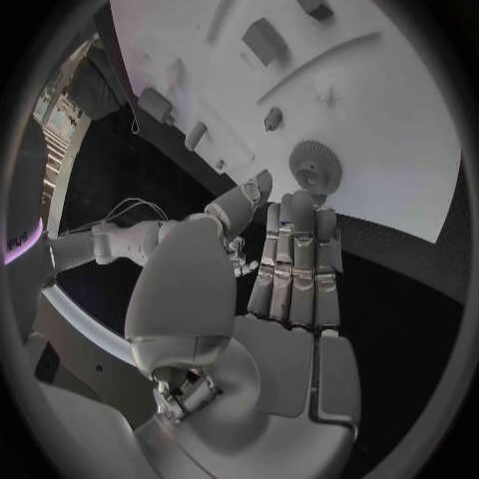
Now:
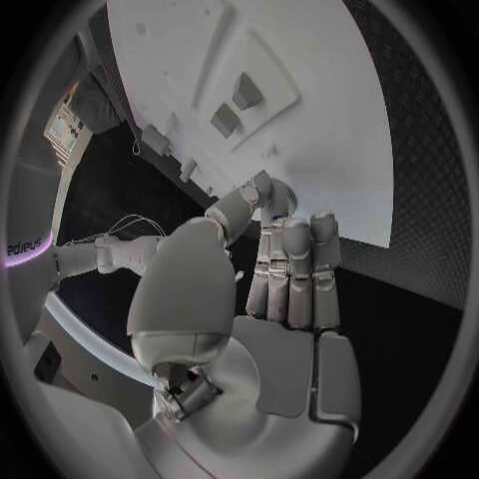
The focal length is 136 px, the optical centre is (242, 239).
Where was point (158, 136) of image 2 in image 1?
[158, 99]
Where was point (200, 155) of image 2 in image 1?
[211, 115]
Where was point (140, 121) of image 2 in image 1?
[138, 88]
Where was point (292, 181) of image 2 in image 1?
[340, 148]
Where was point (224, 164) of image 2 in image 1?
[243, 124]
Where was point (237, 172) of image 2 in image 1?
[260, 135]
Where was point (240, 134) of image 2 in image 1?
[281, 68]
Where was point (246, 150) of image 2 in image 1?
[282, 100]
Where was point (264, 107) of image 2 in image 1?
[329, 30]
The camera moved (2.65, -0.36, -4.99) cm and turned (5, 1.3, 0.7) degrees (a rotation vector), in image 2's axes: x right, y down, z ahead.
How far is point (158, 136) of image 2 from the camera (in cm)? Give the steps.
Match in image 1: (158, 99)
Lens distortion: too large to triangulate
Depth by eye ≈ 21.8 cm
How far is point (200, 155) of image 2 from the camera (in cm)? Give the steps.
Match in image 1: (211, 115)
Lens distortion: too large to triangulate
Depth by eye ≈ 21.2 cm
